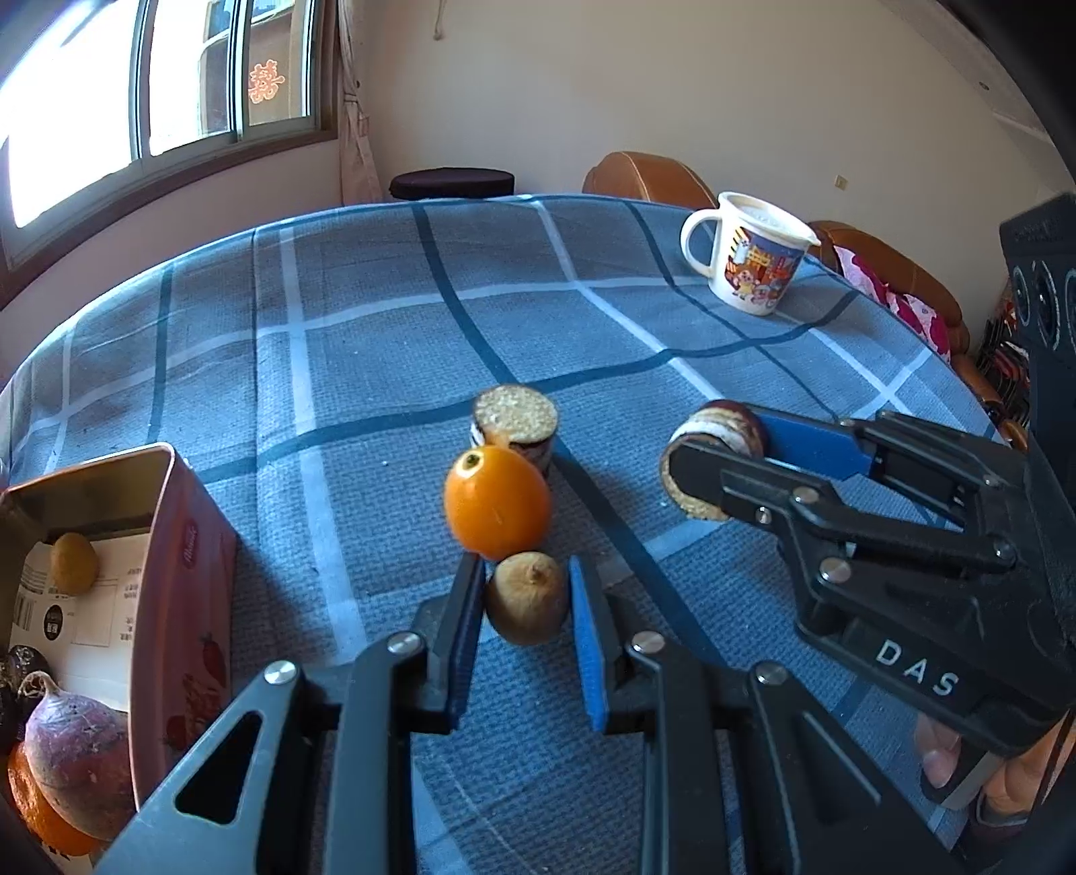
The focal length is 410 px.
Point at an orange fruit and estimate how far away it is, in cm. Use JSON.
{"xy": [498, 503], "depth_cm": 12.3}
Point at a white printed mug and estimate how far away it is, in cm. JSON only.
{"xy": [760, 244], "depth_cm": 26.9}
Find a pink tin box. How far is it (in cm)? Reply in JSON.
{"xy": [200, 630], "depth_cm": 8.8}
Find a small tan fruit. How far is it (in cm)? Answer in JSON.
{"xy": [528, 590], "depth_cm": 10.6}
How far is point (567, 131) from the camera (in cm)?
167.4
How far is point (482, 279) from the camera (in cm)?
27.2
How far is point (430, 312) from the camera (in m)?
0.244
